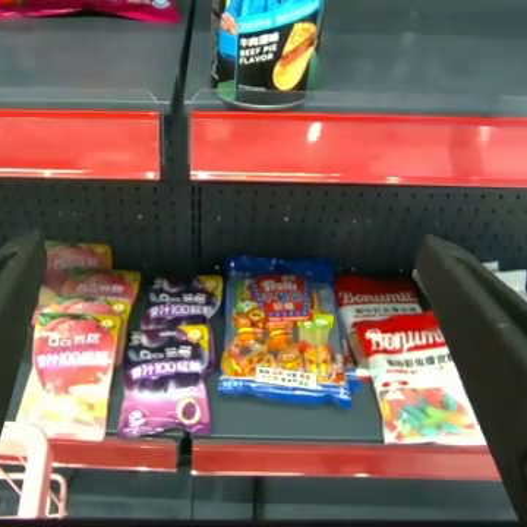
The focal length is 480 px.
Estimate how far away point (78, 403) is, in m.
0.58
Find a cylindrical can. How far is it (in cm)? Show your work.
Location: (265, 30)
Edges: (212, 54), (316, 54)
Size in pixels = 316 − 212 = 104 px
Real size ≈ 5.9 cm
Depth = focal length × real size / size in pixels = 480 × 5.9 / 104 = 27.2 cm
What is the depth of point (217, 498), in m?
0.90
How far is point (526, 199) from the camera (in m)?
0.67
